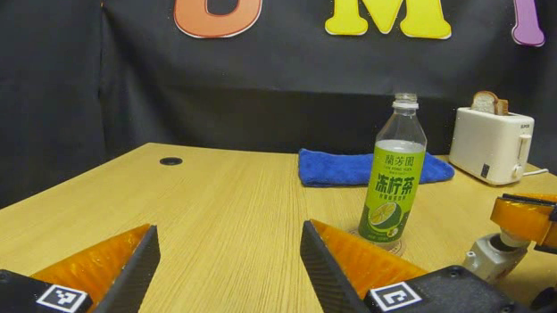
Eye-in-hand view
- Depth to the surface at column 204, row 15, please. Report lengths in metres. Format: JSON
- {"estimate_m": 0.657}
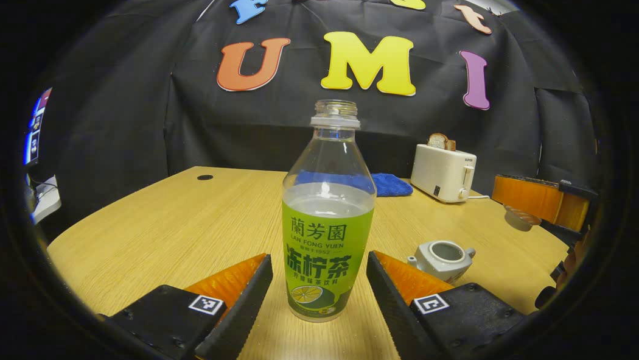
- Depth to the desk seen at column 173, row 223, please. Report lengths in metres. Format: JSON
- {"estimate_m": 0.266}
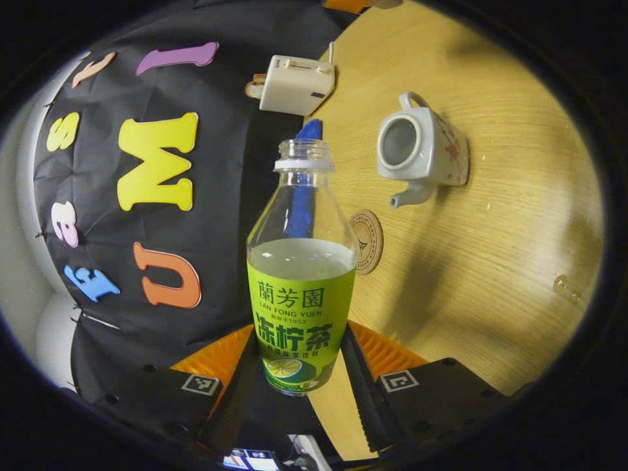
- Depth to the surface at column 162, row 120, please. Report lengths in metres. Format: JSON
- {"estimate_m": 0.417}
